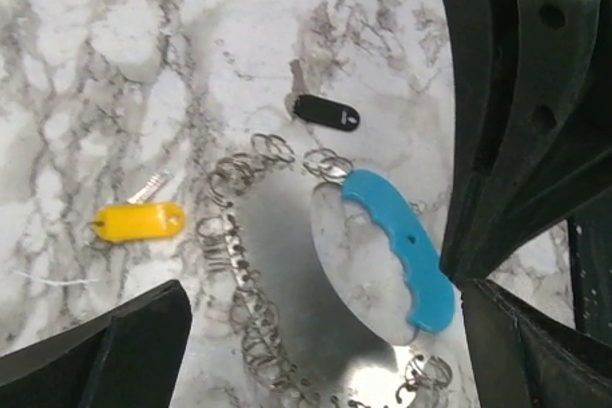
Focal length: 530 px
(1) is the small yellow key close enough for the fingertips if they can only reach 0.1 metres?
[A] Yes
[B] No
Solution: [B]
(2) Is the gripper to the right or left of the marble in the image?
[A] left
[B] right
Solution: [B]
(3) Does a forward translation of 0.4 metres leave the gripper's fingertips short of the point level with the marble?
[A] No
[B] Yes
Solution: [A]
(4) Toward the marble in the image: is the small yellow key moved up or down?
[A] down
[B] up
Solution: [B]
